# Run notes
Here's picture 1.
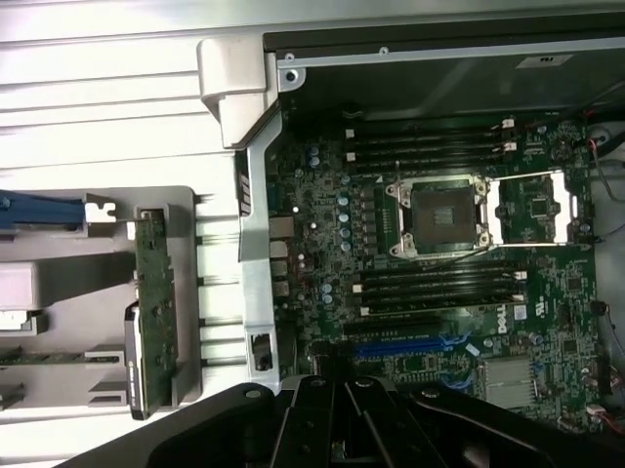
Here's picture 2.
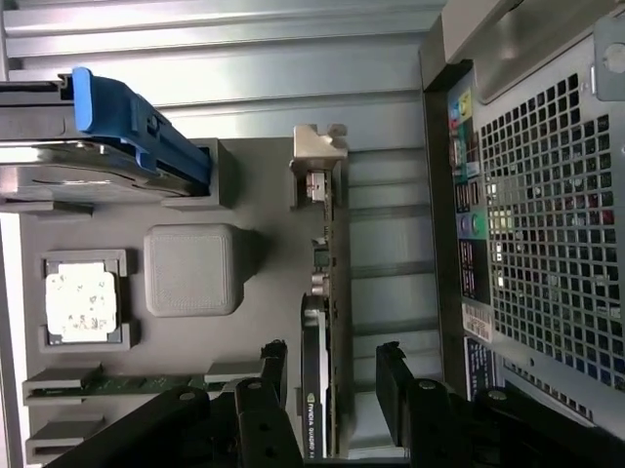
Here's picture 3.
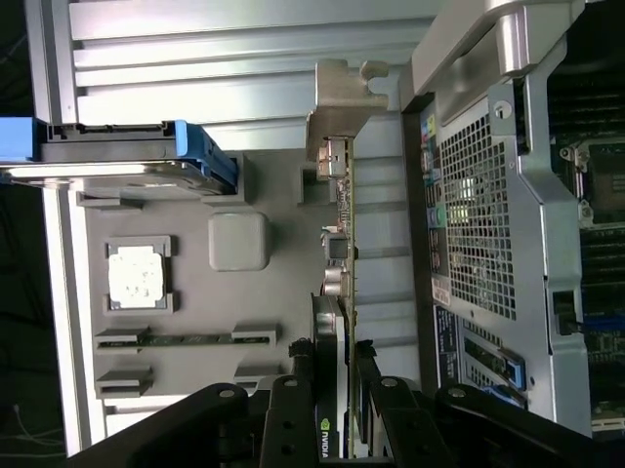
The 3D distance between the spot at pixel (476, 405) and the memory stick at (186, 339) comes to 27 cm.
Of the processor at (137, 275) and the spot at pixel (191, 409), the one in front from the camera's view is the spot at pixel (191, 409).
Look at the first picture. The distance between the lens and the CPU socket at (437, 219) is 35 cm.
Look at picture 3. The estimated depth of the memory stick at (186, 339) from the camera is 32 cm.
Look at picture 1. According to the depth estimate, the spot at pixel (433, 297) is 35 cm from the camera.
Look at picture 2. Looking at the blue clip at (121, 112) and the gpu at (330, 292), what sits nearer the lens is the blue clip.
